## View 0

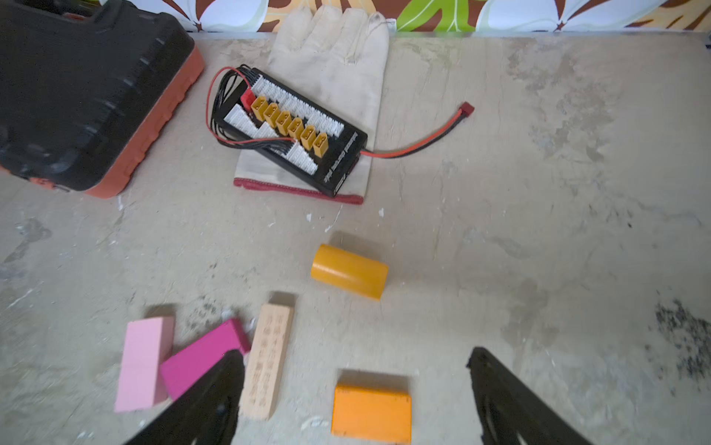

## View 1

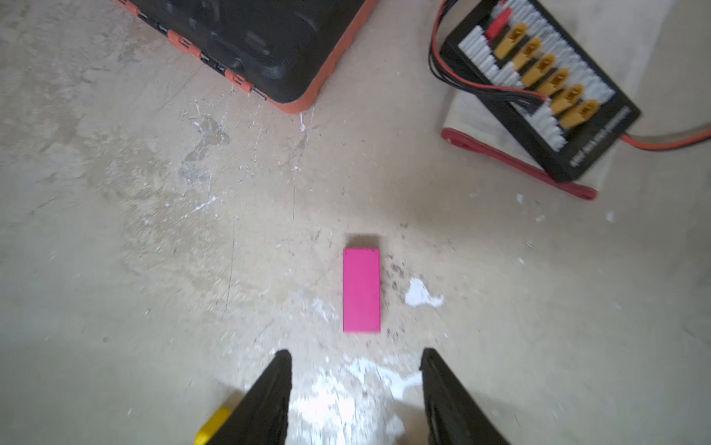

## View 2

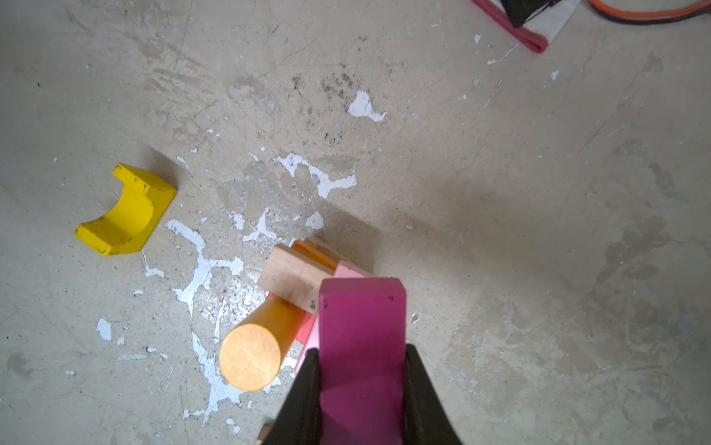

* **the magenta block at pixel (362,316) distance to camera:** 81 millimetres
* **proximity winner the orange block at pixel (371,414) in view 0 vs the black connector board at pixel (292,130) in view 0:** the orange block
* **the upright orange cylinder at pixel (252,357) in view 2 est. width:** 27 millimetres
